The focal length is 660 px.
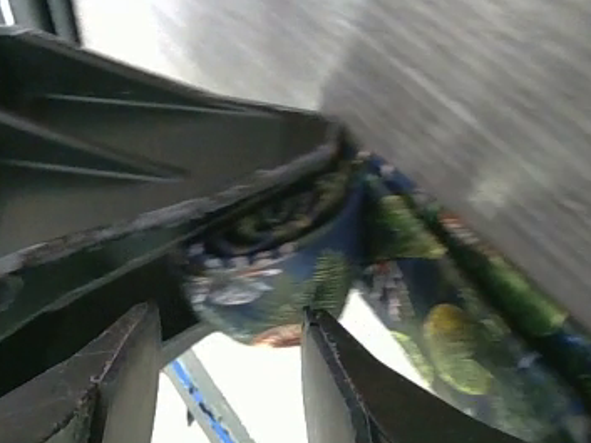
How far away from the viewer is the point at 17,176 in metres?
0.136

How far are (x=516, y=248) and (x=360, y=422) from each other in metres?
0.057

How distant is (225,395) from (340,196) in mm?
248

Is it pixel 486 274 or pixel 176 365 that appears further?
pixel 176 365

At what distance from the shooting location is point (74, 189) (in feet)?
0.443

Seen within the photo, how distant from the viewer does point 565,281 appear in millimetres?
117

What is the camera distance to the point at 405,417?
0.273 feet

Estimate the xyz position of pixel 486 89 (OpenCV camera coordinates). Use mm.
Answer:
(31, -22, 112)

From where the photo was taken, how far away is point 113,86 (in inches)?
5.86

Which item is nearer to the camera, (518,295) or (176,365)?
(518,295)

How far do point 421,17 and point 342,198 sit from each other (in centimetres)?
4.3

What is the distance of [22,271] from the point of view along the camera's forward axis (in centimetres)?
11.1

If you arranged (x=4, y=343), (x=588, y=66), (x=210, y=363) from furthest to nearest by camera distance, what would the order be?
(x=210, y=363)
(x=4, y=343)
(x=588, y=66)

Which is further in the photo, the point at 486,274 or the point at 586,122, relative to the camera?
the point at 486,274

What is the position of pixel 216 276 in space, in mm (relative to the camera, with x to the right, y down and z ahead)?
(-17, 12, 143)

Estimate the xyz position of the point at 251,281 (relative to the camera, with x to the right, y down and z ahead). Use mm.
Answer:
(-10, 13, 144)

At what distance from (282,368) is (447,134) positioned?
161mm

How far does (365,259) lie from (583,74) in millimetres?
75

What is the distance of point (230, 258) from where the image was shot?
5.57 inches

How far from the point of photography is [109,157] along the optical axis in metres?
0.136

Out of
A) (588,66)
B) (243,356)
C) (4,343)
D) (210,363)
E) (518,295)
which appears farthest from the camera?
(210,363)

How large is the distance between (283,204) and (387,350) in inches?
2.38

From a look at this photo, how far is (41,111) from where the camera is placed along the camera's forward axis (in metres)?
0.149
